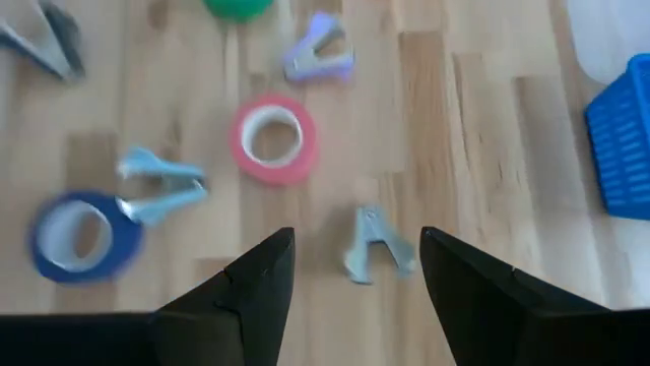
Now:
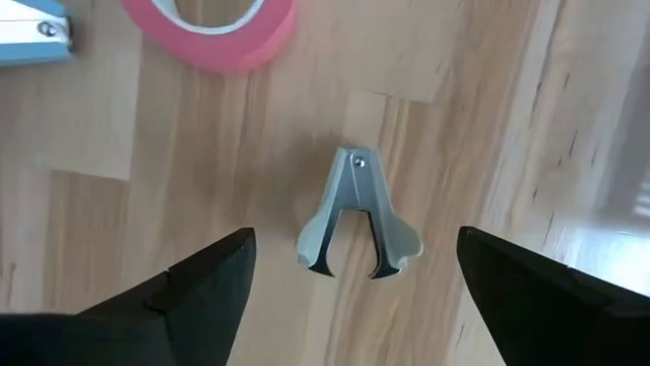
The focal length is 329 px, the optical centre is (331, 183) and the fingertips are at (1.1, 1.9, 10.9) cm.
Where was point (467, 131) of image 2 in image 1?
[432, 182]
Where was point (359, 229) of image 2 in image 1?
[385, 257]
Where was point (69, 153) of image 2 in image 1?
[204, 247]
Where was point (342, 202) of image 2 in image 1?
[367, 238]
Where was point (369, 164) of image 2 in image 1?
[377, 213]
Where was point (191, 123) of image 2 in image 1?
[270, 215]
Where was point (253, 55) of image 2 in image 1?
[300, 169]
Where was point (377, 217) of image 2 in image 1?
[389, 243]
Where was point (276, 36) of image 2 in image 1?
[311, 156]
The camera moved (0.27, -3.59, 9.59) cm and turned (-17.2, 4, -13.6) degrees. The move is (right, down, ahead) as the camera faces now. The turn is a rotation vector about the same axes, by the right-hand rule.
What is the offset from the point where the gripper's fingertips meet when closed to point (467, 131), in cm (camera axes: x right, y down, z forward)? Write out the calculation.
Same point in image 1: (432, 182)
Lens distortion: small
Corrected for the turn = (432, 182) rotated by (17.2, -4, 13.6) degrees = (420, 104)
Disparity in x = 420 - 467 = -47 px
Pixels from centre = 420 - 331 = 89 px
Depth = (focal length × move right - pixels from centre × move ahead) / disparity = (329 × 0.27 - 89 × 9.59) / (-47) = (88.83 - 853.51) / (-47) = -764.68 / (-47) = 16.3 cm
Right of the camera = (x - centre x) × depth / focal length = (467 - 331) × 16.3 / 329 = 6.7 cm
Down from the camera = (y - centre y) × depth / focal length = (131 - 183) × 16.3 / 329 = -2.6 cm
Offset = (right, down, depth) - fingertips = (6.7, -2.6, 16.3) - (1.1, 1.9, 10.9) = (5.6, -4.5, 5.4) cm
Between the fingers? no
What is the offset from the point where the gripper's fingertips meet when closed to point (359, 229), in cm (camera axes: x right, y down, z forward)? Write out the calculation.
Same point in image 1: (385, 257)
Lens distortion: small
Corrected for the turn = (385, 257) rotated by (17.2, -4, 13.6) degrees = (354, 165)
Disparity in y = 165 - 229 = -64 px
Pixels from centre = 165 - 183 = -18 px
Depth = (focal length × move down - pixels from centre × move ahead) / disparity = (329 × (-3.59) - (-18) × 9.59) / (-64) = (-1181.11 - (-172.62)) / (-64) = -1008.49 / (-64) = 15.8 cm
Right of the camera = (x - centre x) × depth / focal length = (359 - 331) × 15.8 / 329 = 1.3 cm
Down from the camera = (y - centre y) × depth / focal length = (229 - 183) × 15.8 / 329 = 2.2 cm
Offset = (right, down, depth) - fingertips = (1.3, 2.2, 15.8) - (1.1, 1.9, 10.9) = (0.2, 0.3, 4.9) cm
Between the fingers? no
